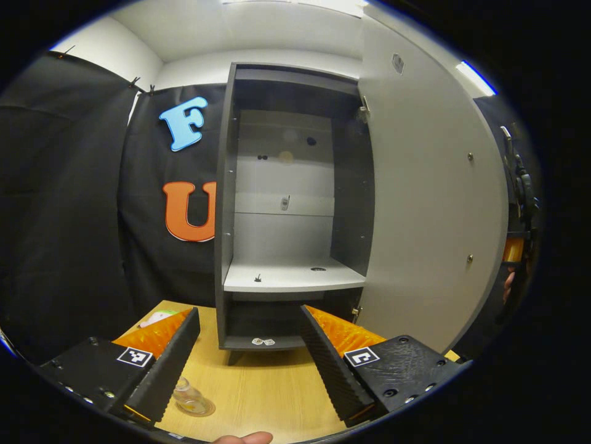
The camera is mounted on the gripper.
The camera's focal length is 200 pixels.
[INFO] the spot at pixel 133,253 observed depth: 708 mm
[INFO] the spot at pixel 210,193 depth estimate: 798 mm
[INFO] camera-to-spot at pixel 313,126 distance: 681 mm
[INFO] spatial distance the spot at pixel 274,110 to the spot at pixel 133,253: 971 mm
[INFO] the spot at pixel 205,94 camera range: 786 mm
